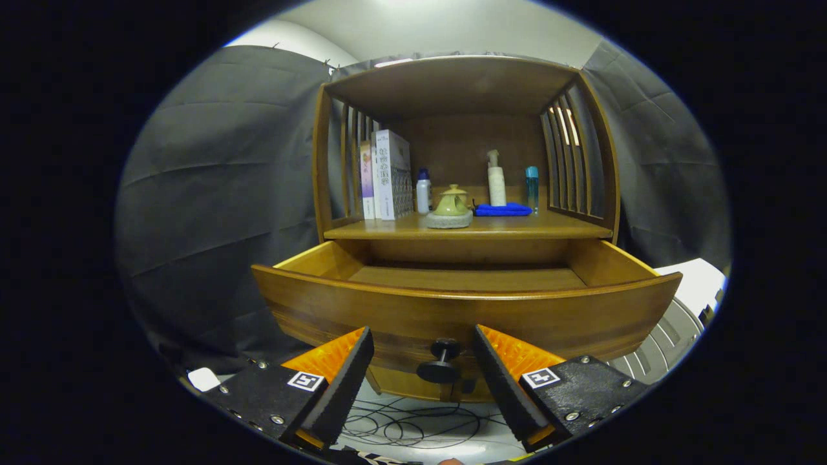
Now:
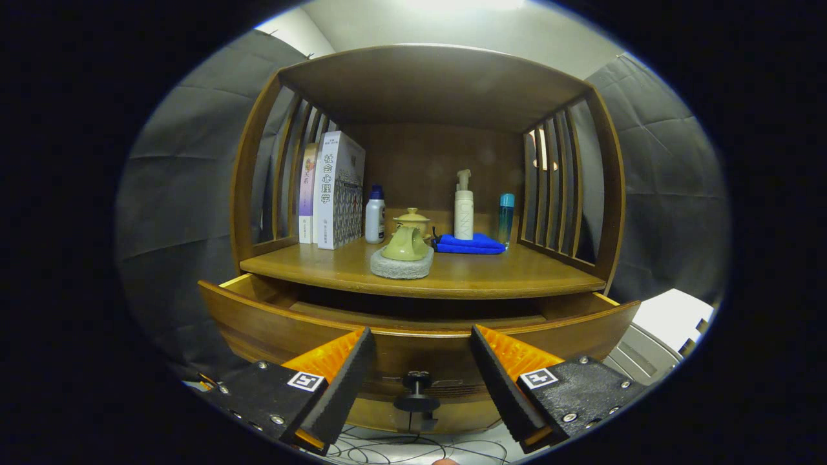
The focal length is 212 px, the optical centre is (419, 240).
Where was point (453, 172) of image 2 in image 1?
[484, 153]
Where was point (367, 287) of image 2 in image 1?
[424, 234]
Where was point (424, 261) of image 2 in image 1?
[465, 215]
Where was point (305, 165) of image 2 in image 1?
[362, 158]
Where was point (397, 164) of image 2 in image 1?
[437, 151]
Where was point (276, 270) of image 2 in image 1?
[352, 234]
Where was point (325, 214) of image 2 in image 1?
[386, 193]
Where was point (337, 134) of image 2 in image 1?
[386, 132]
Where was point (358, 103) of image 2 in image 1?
[394, 105]
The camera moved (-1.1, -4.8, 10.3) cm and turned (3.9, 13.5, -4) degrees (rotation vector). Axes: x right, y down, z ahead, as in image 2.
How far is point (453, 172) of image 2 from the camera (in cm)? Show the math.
Match in image 1: (484, 153)
Lens distortion: too large to triangulate
Depth by eye ≈ 52.1 cm
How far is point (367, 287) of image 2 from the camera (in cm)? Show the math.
Match in image 1: (424, 234)
Lens distortion: too large to triangulate
Depth by eye ≈ 22.0 cm
